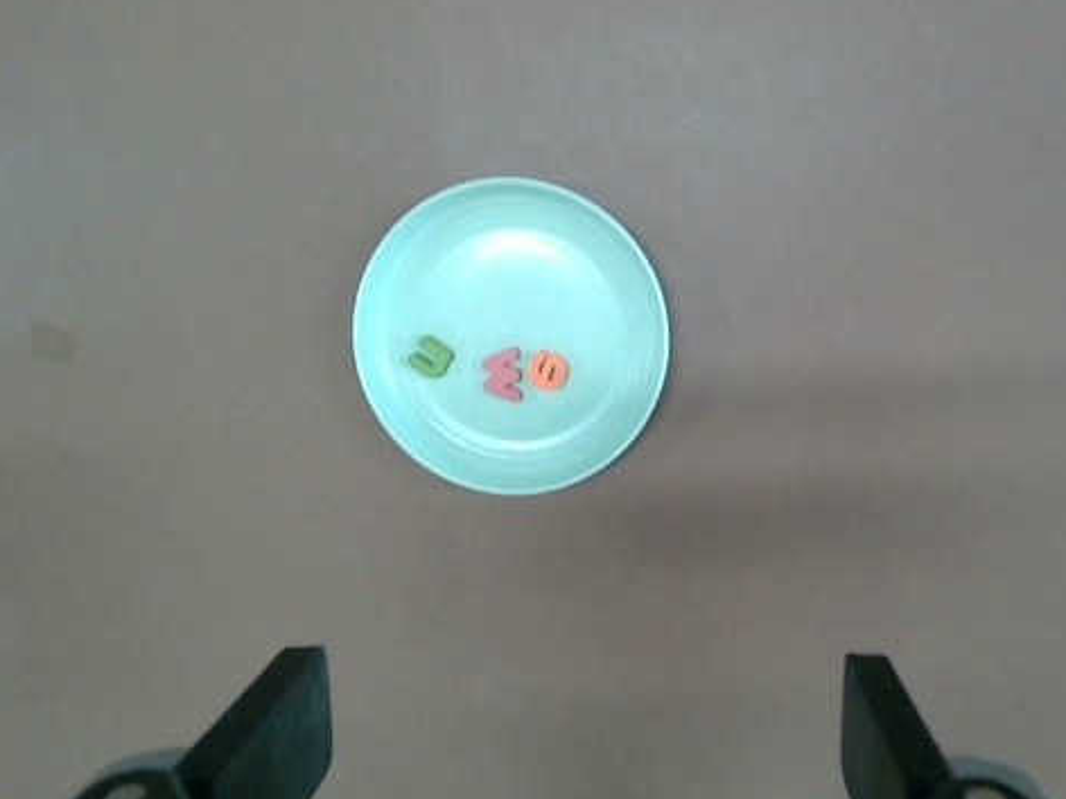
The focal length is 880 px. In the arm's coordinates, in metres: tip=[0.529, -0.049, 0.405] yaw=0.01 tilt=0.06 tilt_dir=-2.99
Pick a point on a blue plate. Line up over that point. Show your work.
Blue plate: at (513, 337)
Spot straight below the gripper: (665, 372)
Gap right in the image: about -0.099 m
Gap up in the image: about 0.020 m
Image right, in the arm's axes = (cos(yaw), sin(yaw)) = (cos(0.01), sin(0.01)) = (1.000, 0.010)
Image up, in the arm's axes = (-sin(yaw), cos(yaw)) = (-0.010, 1.000)
Move = gap right * image right + gap up * image up = -0.099 * (1.000, 0.010) + 0.020 * (-0.010, 1.000) = (-0.099, 0.019) m
Goal = tip + move = (0.529, -0.049) + (-0.099, 0.019) = (0.430, -0.030) m
Length of the move = sqrt((-0.099)^2 + 0.019^2) = 0.101 m
Lined up to begin with (within 0.02 m)? 0.101 >= 0.02, so no
